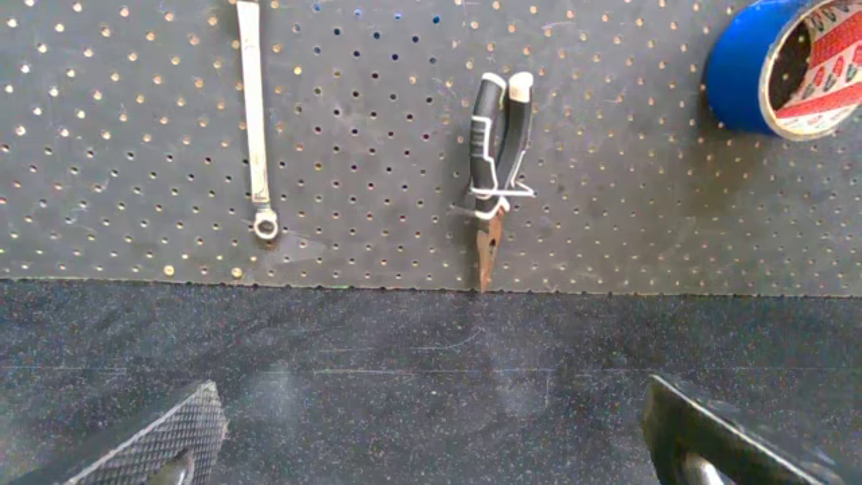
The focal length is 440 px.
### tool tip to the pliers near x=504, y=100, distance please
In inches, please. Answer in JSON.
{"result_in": 10.3}

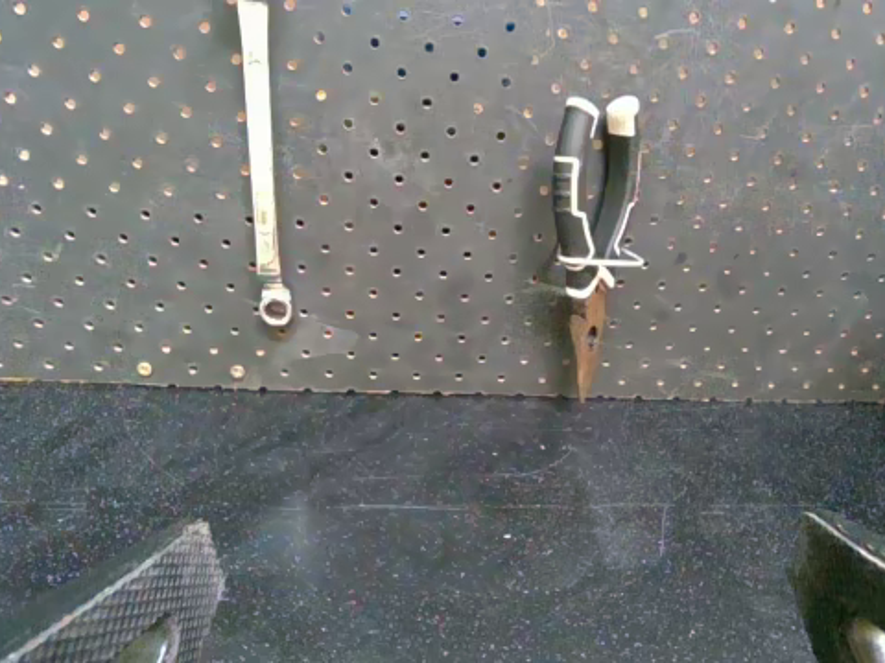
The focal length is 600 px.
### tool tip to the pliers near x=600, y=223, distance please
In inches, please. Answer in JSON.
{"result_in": 10.3}

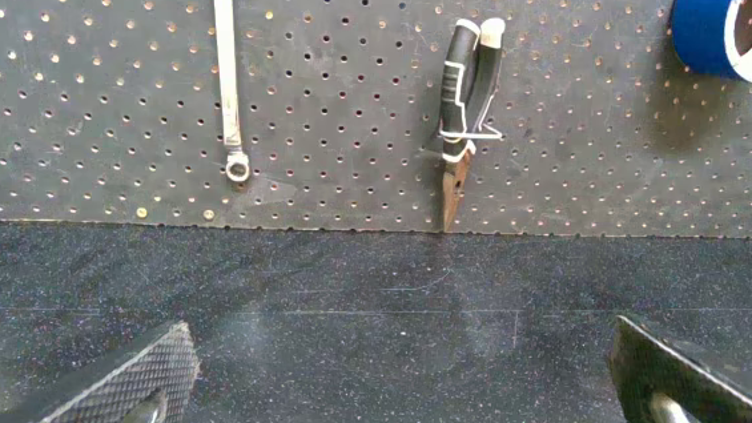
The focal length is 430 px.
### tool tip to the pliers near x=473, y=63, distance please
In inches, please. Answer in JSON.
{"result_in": 10.2}

